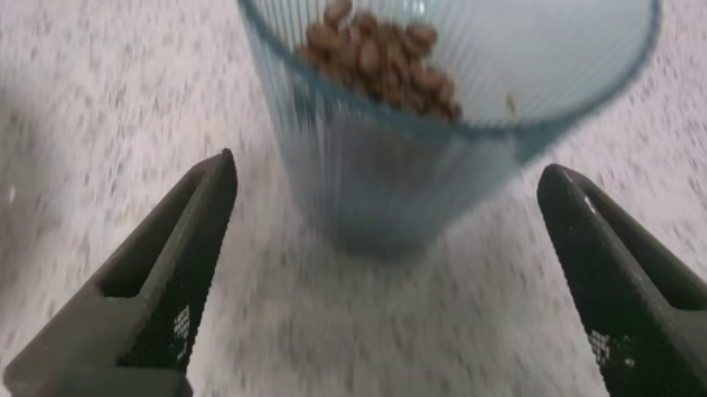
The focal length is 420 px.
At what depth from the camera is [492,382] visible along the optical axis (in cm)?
15.4

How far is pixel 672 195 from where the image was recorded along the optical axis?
19.2 cm

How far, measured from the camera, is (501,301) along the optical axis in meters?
0.17

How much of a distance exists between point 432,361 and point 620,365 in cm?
7.8

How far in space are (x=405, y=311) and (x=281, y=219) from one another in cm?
6.0

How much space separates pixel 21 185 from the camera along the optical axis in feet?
0.54

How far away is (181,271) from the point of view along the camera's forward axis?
0.09 metres

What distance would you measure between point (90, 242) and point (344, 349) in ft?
0.34

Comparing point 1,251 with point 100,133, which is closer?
point 1,251

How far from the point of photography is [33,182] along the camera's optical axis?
6.52 inches

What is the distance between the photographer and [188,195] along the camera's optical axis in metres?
0.10

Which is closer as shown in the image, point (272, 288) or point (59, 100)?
point (272, 288)

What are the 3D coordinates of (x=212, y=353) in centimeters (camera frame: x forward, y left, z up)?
(14.9, 5.0, -5.4)

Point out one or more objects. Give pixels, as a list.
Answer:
- cup (444,96)

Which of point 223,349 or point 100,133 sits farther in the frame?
point 100,133

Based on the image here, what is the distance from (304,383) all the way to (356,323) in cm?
2.7

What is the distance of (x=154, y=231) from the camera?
3.56 inches

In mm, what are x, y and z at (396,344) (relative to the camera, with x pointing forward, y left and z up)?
(156, -16, -53)
